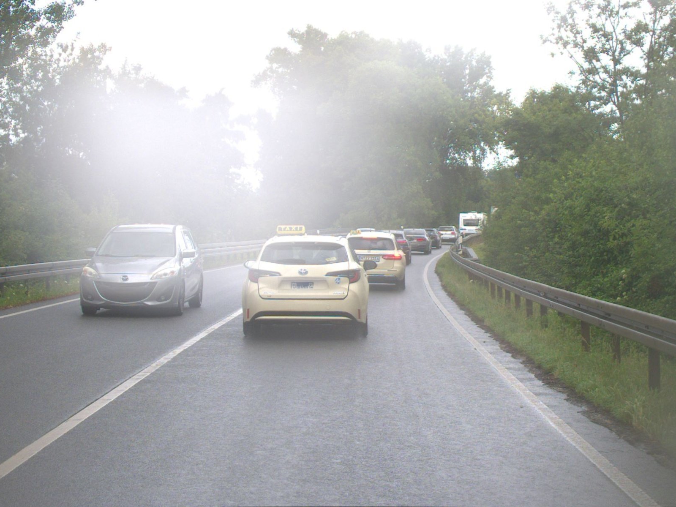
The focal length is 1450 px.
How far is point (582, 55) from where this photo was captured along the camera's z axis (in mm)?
49649

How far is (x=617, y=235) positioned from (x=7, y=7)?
3442 centimetres

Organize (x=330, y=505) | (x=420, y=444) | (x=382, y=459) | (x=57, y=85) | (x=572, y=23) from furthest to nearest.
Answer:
(x=57, y=85) → (x=572, y=23) → (x=420, y=444) → (x=382, y=459) → (x=330, y=505)

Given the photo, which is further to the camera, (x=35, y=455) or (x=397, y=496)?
(x=35, y=455)

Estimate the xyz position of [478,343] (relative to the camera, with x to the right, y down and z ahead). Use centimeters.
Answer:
(192, 123, 1981)

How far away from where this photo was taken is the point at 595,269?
25501mm

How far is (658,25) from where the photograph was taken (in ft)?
153

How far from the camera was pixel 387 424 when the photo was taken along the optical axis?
11.7 m

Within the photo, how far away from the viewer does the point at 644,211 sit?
2222cm

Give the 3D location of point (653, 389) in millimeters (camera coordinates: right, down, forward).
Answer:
(2982, 1275, 13677)

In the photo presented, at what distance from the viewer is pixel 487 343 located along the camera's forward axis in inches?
777

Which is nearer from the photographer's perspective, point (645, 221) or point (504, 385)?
point (504, 385)

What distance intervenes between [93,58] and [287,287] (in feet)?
149

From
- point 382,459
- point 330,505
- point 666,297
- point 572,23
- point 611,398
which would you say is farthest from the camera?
point 572,23

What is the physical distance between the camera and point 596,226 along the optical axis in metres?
23.3

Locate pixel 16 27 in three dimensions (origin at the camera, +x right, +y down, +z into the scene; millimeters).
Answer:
(-11552, -8062, 51944)

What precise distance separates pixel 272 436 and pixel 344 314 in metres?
8.23

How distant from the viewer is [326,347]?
18.9 meters

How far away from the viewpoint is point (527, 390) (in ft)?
46.0

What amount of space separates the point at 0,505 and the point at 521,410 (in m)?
5.54

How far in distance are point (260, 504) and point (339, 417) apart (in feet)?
12.8

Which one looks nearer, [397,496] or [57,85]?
[397,496]

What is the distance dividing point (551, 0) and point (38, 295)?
82.7ft
